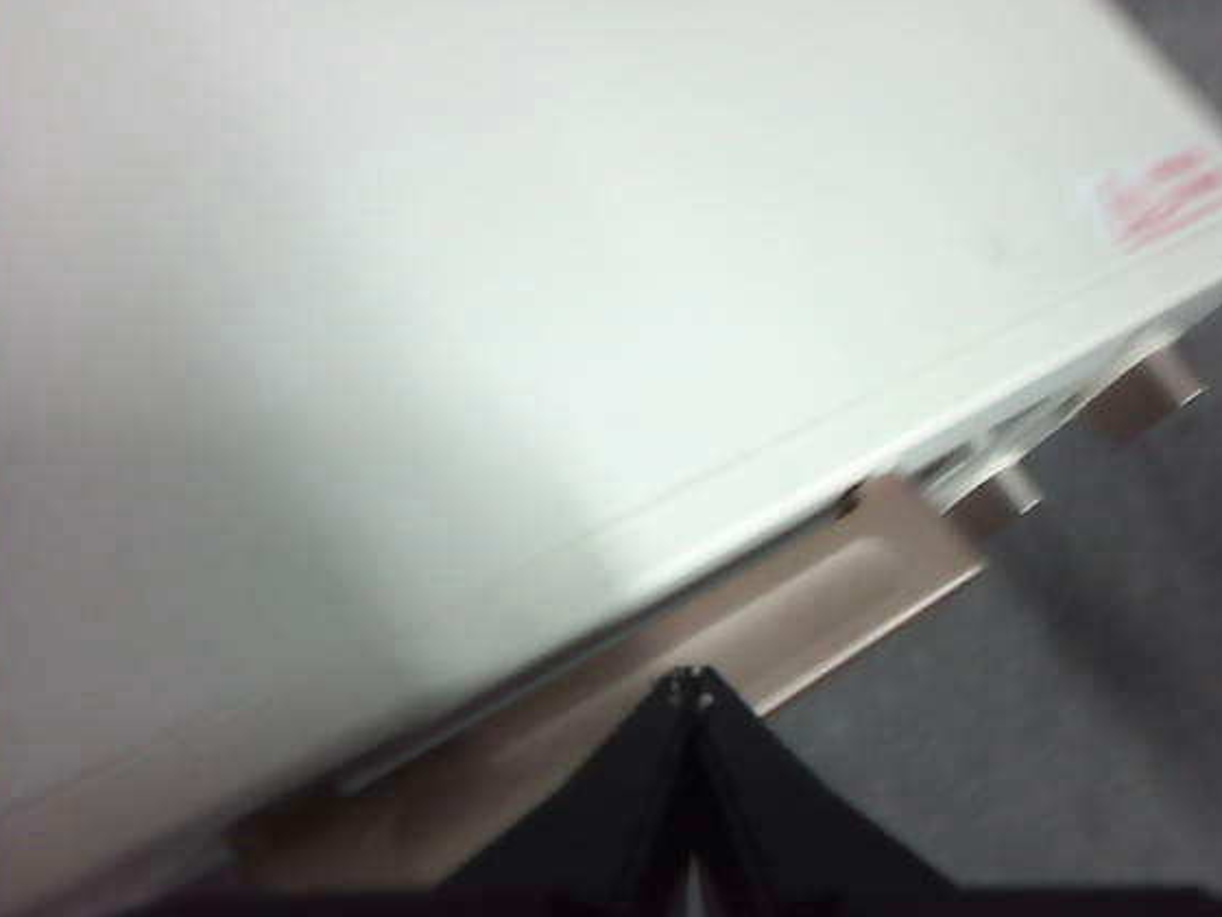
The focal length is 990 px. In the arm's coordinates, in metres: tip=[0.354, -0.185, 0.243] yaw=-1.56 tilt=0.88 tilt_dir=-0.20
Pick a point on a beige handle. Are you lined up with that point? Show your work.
Beige handle: pixel (849, 588)
Where the gripper would land if lowered vertically: (653, 786)
Offset right in the picture ≈ 0.036 m
Offset up in the picture ≈ 0.039 m
Picture right, in the arm's axes = (cos(yaw), sin(yaw)) = (cos(-1.56), sin(-1.56)) = (0.011, -1.000)
Picture up, in the arm's axes = (-sin(yaw), cos(yaw)) = (1.000, 0.011)
Move = offset right × picture right + offset up × picture up = 0.036 × (0.011, -1.000) + 0.039 × (1.000, 0.011) = (0.039, -0.036) m
Goal = tip + move = (0.354, -0.185) + (0.039, -0.036) = (0.393, -0.221) m
Length of the move = √(0.039² + (-0.036)²) = 0.053 m
Lined up (within 0.02 m)? 0.053 ≥ 0.02, so no
